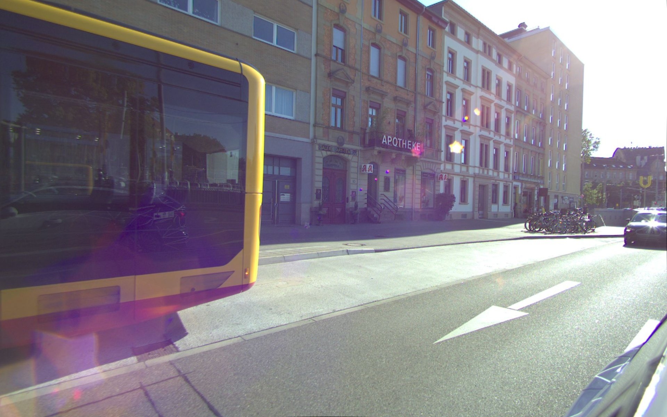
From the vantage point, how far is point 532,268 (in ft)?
27.0

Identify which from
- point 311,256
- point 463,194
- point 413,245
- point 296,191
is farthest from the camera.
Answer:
point 463,194

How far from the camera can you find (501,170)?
113 feet

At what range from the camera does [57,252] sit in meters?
3.15

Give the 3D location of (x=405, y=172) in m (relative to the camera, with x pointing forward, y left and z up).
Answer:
(24.48, -5.41, 2.22)

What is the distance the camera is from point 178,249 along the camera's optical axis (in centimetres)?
379

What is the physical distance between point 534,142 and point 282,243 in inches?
1568

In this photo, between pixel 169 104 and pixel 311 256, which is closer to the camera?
pixel 169 104

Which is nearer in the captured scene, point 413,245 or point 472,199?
point 413,245

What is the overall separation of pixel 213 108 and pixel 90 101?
118 centimetres

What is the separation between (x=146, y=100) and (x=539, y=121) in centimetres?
4659

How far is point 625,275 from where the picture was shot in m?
7.50

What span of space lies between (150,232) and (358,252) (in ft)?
20.8

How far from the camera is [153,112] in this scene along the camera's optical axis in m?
3.78

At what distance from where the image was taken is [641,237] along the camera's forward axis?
1424cm

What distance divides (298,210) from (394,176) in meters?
8.14

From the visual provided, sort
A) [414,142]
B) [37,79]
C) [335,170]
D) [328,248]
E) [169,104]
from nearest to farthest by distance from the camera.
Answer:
[37,79] < [169,104] < [328,248] < [335,170] < [414,142]

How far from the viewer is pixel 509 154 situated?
36.2 meters

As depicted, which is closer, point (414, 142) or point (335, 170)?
point (335, 170)

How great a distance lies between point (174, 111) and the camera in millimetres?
3864

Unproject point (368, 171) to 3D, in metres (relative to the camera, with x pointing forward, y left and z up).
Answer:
(22.22, -2.55, 2.04)

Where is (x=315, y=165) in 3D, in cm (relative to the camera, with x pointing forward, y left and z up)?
(1918, 74, 206)

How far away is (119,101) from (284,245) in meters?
6.21
